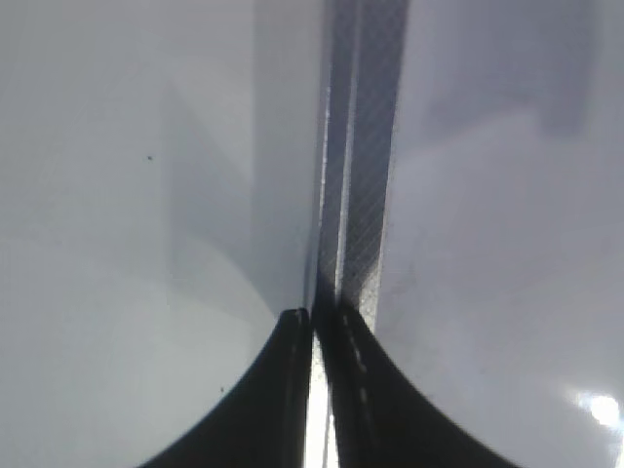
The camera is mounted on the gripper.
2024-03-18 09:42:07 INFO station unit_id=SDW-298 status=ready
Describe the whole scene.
A pale, slightly shiny grey surface fills most of the view, with soft shadows or reflections and a few small dark specks on it. A dark grey strip with a thin lighter line along it runs down from the top edge to the middle, where the dark, blurry tips of a gripper meet it. A bright glare shows near the lower right corner.
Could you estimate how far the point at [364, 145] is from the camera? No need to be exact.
12 cm.
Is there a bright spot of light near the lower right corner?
Yes, there is.
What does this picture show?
Dark gripper tips reach up from the bottom edge towards a dark grey strip with a thin light line along it, against a pale grey surface.
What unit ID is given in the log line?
The unit ID is SDW-298.
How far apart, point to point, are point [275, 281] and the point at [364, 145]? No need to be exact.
4 cm.
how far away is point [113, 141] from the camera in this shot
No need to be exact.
12 cm.
